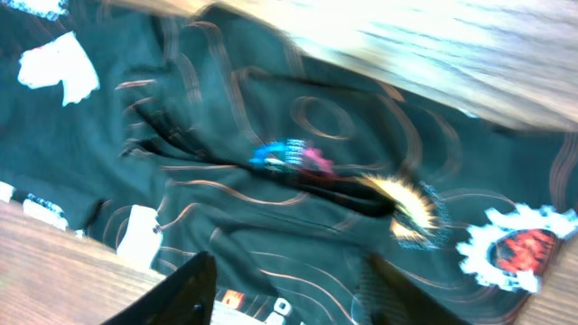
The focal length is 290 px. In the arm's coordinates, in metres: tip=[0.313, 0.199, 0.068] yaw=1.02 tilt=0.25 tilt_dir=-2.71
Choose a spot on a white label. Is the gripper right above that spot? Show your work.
White label: at (57, 62)
Spot straight below the gripper: (311, 196)
Offset right in the picture: about -0.149 m
Offset up in the picture: about 0.067 m
Picture right, in the arm's axes = (cos(yaw), sin(yaw)) = (cos(1.02), sin(1.02)) = (0.523, 0.852)
Picture up, in the arm's axes = (-sin(yaw), cos(yaw)) = (-0.852, 0.523)
Move = offset right * picture right + offset up * picture up = -0.149 * (0.523, 0.852) + 0.067 * (-0.852, 0.523) = (-0.135, -0.092) m
New position = tip + move = (0.313, 0.199) + (-0.135, -0.092) = (0.178, 0.107) m
Length of the move = sqrt((-0.135)^2 + (-0.092)^2) = 0.163 m
Lined up (within 0.02 m)? 0.163 >= 0.02, so no
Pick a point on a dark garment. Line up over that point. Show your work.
Dark garment: at (157, 143)
Spot straight below the gripper: (311, 196)
Offset right in the picture: about -0.085 m
Offset up in the picture: about 0.024 m
Picture right, in the arm's axes = (cos(yaw), sin(yaw)) = (cos(1.02), sin(1.02)) = (0.523, 0.852)
Picture up, in the arm's axes = (-sin(yaw), cos(yaw)) = (-0.852, 0.523)
Move = offset right * picture right + offset up * picture up = -0.085 * (0.523, 0.852) + 0.024 * (-0.852, 0.523) = (-0.065, -0.060) m
New position = tip + move = (0.313, 0.199) + (-0.065, -0.060) = (0.248, 0.139) m
Length of the move = sqrt((-0.065)^2 + (-0.060)^2) = 0.088 m
Lined up before moving (within 0.02 m)? 0.088 >= 0.02, so no
